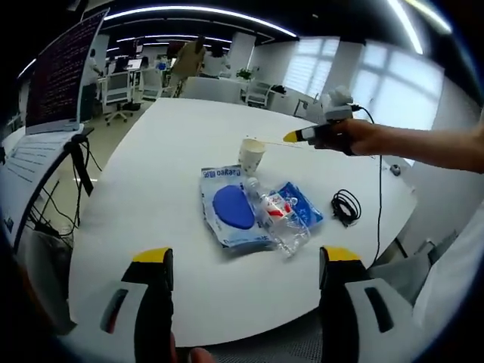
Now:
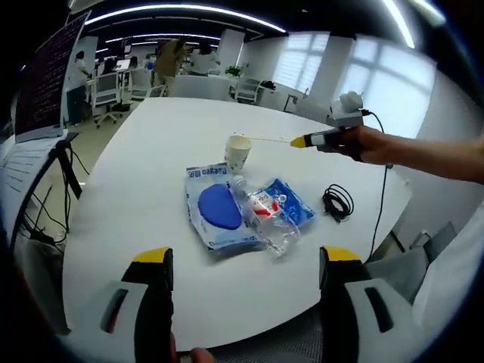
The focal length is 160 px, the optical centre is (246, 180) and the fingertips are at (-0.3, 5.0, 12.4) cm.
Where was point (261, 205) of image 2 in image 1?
[274, 206]
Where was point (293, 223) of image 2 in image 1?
[303, 225]
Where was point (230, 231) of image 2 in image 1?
[243, 230]
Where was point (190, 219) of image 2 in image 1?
[205, 218]
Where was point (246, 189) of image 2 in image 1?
[260, 191]
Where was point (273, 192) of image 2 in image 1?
[285, 195]
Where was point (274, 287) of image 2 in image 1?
[283, 286]
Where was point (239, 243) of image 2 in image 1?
[252, 241]
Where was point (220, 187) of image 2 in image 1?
[234, 188]
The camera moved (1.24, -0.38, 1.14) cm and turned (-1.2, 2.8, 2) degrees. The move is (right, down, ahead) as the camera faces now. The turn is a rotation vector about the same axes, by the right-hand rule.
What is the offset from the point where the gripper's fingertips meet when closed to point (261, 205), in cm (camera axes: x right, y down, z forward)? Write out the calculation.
In image 1: (274, 206)
Lens distortion: small
Corrected for the turn = (274, 206) rotated by (1.2, -2.8, -2) degrees = (267, 202)
Shift in x = 267 − 261 = 6 px, too small to triangulate
Depth ≈ 27.2 cm
Right of the camera = (x − centre x) × depth / focal length = (261 − 246) × 27.2 / 160 = 2.5 cm
Down from the camera = (y − centre y) × depth / focal length = (205 − 180) × 27.2 / 160 = 4.2 cm
From the fingertips = (right, down, depth) − fingertips = (2.5, 4.2, 27.2) − (-0.3, 5.0, 12.4) = (2.8, -0.8, 14.8) cm
Between the fingers? no
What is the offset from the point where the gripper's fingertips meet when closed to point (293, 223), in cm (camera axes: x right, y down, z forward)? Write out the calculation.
In image 1: (303, 225)
Lens distortion: small
Corrected for the turn = (303, 225) rotated by (1.2, -2.8, -2) degrees = (295, 219)
Shift in y = 219 − 223 = -4 px, too small to triangulate
Depth ≈ 26.8 cm
Right of the camera ≈ 8.2 cm
Down from the camera ≈ 7.7 cm
From the fingertips = (right, down, depth) − fingertips = (8.2, 7.7, 26.8) − (-0.3, 5.0, 12.4) = (8.5, 2.7, 14.4) cm
Between the fingers? no
